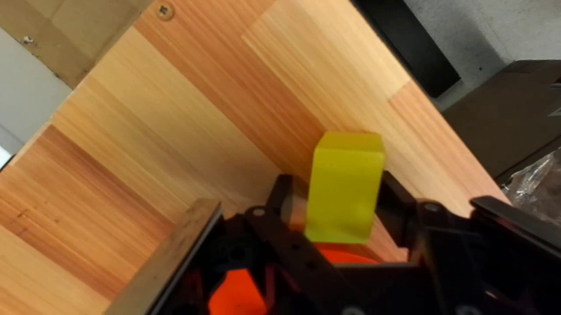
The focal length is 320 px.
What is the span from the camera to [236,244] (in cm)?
10.9

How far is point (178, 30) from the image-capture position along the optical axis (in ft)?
0.48

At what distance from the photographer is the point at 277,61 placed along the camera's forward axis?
0.15m

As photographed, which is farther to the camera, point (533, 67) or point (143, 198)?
point (533, 67)

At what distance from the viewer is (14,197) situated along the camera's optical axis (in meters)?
0.16

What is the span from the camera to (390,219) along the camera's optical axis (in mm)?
147

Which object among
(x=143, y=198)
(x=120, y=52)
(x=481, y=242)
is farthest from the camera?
(x=143, y=198)

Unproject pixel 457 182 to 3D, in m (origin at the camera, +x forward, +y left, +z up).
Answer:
(0.175, -0.097, -0.013)

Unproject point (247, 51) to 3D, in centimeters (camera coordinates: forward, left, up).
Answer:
(15.0, 1.5, 5.0)

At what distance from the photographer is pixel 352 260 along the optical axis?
0.594 feet

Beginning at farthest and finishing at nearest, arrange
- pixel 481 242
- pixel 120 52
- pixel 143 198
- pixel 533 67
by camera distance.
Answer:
1. pixel 533 67
2. pixel 143 198
3. pixel 120 52
4. pixel 481 242

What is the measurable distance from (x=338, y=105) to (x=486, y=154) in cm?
44.0

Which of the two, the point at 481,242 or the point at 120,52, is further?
the point at 120,52

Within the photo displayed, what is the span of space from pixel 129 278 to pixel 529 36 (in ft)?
2.89

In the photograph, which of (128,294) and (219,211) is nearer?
(128,294)

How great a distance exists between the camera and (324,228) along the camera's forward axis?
147 millimetres

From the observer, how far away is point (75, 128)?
155 millimetres

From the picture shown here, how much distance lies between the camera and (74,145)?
15.7 cm

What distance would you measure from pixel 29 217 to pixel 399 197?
0.18 meters

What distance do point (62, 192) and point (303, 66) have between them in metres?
0.14

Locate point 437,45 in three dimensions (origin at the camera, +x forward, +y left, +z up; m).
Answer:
(0.699, -0.341, 0.245)

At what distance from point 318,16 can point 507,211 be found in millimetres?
111

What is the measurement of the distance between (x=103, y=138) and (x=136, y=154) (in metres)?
0.02
